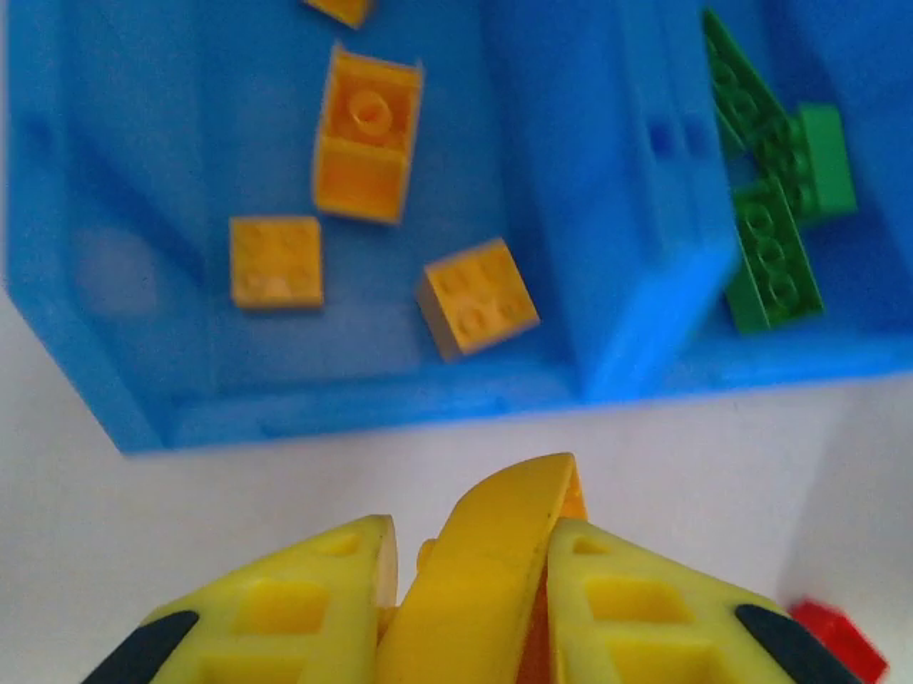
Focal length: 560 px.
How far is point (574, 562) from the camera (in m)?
0.075
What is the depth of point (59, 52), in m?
0.121
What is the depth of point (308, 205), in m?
0.232
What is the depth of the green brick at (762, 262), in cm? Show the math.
Physical size ≈ 6.2 cm
Endpoints: (740, 191), (782, 324)
Apparent size = √((782 − 740)² + (324 − 191)²) = 139 px
Depth = focal length × physical size / apparent size = 560 × 6.2 / 139 = 25.0 cm
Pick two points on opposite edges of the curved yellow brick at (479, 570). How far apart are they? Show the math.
Physical size ≈ 1.6 cm
Endpoints: (426, 549), (535, 594)
Apparent size = √((535 − 426)² + (594 − 549)²) = 118 px
